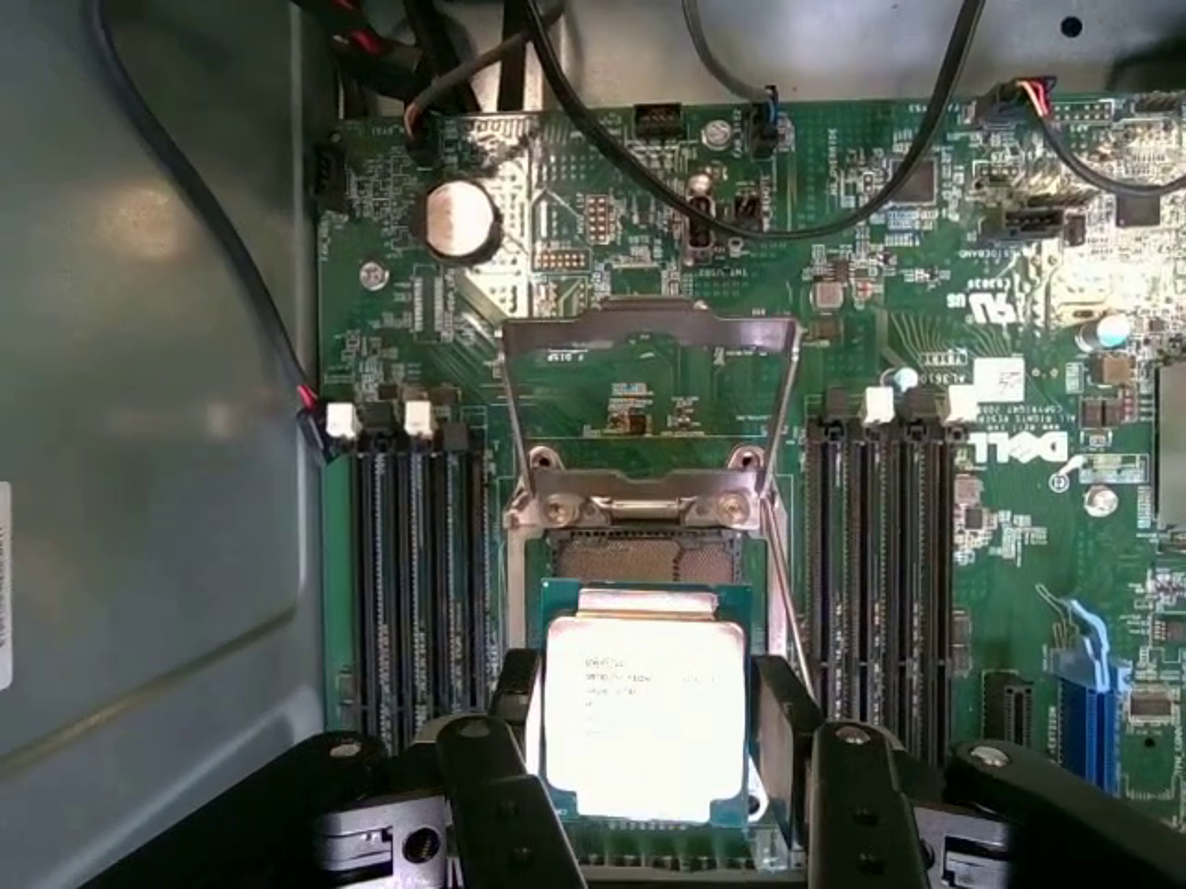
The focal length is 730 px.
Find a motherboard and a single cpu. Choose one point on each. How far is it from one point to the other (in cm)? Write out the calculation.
Motherboard: pixel (892, 239), depth ≈ 19.5 cm
Single cpu: pixel (645, 713), depth ≈ 14.1 cm
Offset across the image ≈ 12.9 cm
Depth offset = 19.5 − 14.1 = 5.4 cm
Straight-line distance = √(offset across the image² + depth offset²) = √(12.9² + 5.4²) = 14.0 cm
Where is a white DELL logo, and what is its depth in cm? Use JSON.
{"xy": [1038, 449], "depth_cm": 19.3}
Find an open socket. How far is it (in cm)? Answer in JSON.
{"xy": [649, 552], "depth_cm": 19.5}
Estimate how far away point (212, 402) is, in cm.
15.7
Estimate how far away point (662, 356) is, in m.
0.199
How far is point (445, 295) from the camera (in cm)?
20.2
